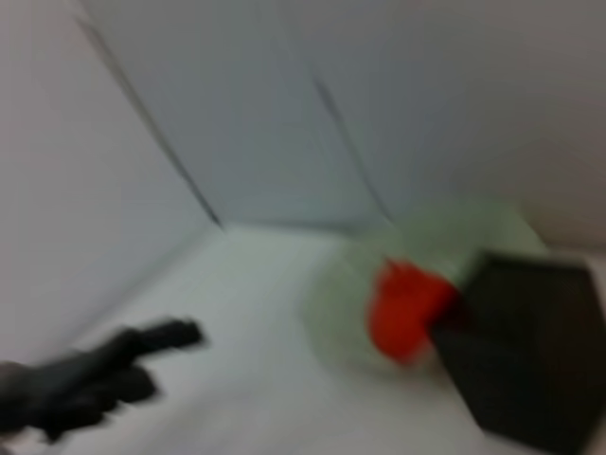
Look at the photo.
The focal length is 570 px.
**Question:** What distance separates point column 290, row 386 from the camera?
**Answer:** Approximately 22.2 inches

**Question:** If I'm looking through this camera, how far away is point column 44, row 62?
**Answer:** Approximately 32.3 inches

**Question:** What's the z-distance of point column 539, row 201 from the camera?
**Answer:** Approximately 20.1 inches

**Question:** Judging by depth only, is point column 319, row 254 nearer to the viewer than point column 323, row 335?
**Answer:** No

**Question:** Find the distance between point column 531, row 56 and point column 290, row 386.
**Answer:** Approximately 14.3 inches

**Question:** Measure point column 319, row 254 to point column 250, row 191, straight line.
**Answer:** Approximately 6.2 inches

